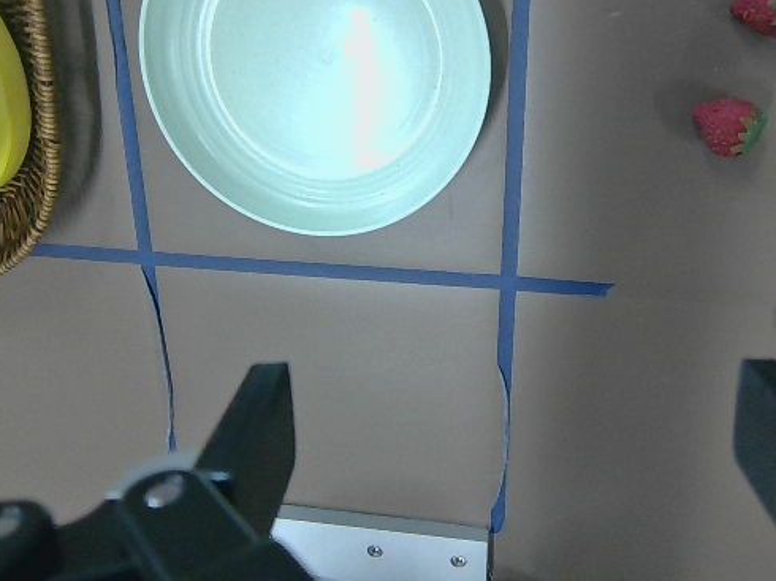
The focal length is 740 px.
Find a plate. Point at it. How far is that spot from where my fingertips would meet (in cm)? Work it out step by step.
Where the fingertips would meet: at (511, 378), depth ≈ 15.9 cm
Plate: at (314, 41), depth ≈ 41.4 cm
Forward = object depth − fingertip depth = 41.4 − 15.9 = 25.5 cm
Right of the fingertips ≈ -9.2 cm
Down from the fingertips ≈ -12.6 cm
Straight-line distance = √(forward² + right² + down²) = √(25.5² + (-9.2)² + (-12.6)²) = 29.9 cm
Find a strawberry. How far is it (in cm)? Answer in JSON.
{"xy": [775, 7], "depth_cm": 35.5}
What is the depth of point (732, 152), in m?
0.385
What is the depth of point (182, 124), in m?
0.428
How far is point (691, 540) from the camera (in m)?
0.497
